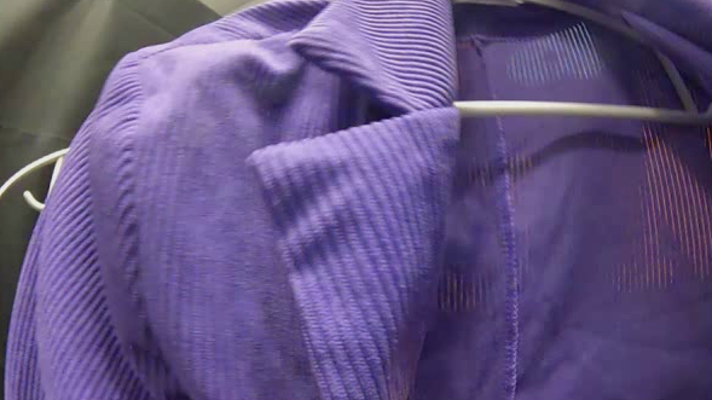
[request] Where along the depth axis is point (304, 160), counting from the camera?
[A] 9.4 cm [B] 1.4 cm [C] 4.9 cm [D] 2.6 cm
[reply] [A] 9.4 cm
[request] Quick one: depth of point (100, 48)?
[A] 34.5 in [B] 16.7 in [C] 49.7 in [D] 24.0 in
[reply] [D] 24.0 in
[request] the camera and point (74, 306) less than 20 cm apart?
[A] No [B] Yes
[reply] [B] Yes
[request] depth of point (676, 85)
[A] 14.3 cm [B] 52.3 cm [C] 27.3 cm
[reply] [A] 14.3 cm
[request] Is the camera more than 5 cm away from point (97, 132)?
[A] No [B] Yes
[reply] [B] Yes
